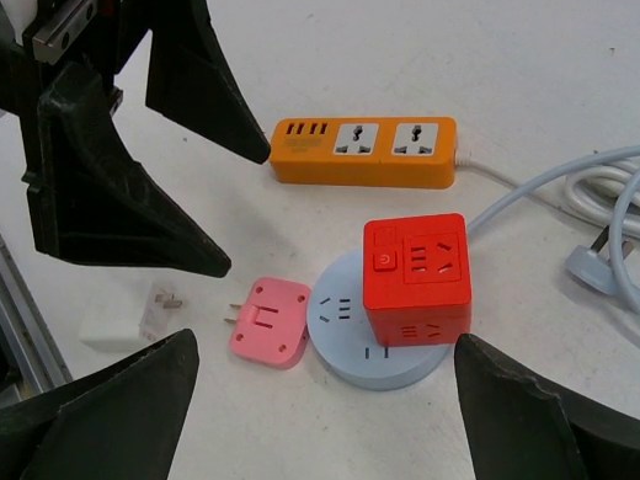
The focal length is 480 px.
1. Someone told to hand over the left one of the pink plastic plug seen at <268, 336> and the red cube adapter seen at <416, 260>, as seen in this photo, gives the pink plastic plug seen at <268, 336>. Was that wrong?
no
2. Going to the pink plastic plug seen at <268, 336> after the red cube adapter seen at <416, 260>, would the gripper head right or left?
left
